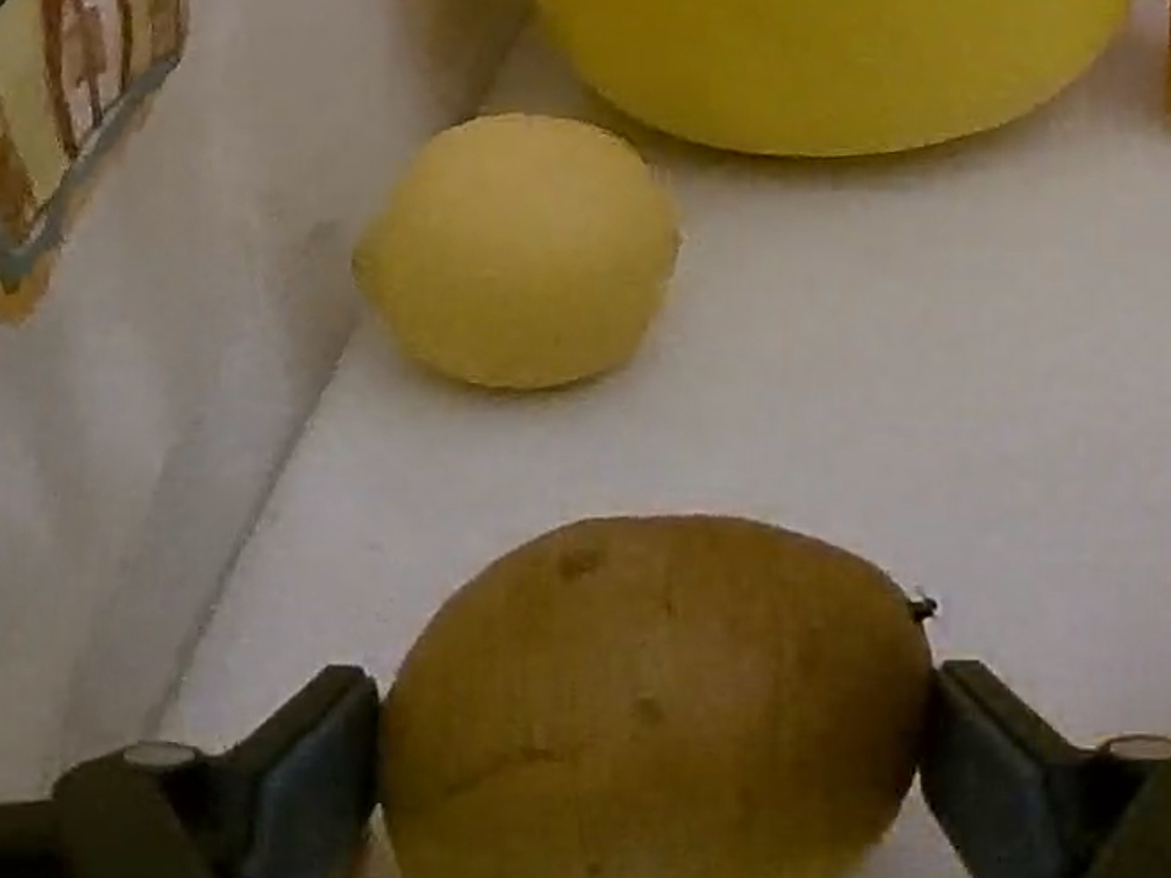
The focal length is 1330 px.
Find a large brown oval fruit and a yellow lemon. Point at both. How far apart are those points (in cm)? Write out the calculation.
Large brown oval fruit: pixel (653, 732), depth ≈ 13.0 cm
Yellow lemon: pixel (524, 254), depth ≈ 24.3 cm
Offset across the image ≈ 6.2 cm
Depth offset = 24.3 − 13.0 = 11.3 cm
Straight-line distance = √(offset across the image² + depth offset²) = √(6.2² + 11.3²) = 12.9 cm
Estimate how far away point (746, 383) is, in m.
0.268
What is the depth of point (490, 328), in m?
0.248
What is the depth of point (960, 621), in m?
0.210
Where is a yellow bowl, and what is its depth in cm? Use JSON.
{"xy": [751, 4], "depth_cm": 28.3}
